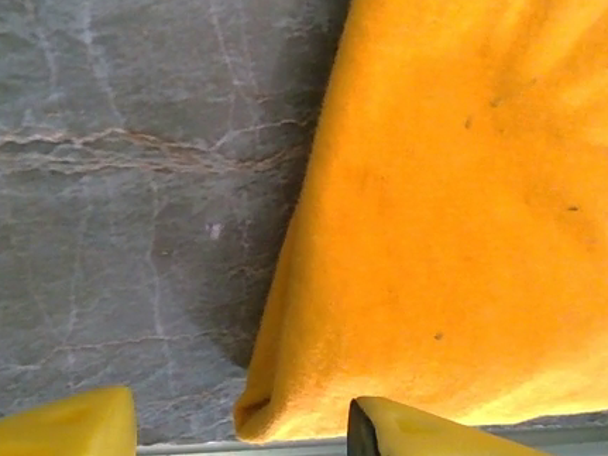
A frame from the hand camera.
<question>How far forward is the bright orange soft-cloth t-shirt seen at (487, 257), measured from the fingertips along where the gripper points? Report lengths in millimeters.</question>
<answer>36</answer>
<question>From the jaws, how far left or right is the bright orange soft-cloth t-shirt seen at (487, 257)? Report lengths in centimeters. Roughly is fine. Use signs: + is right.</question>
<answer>5</answer>
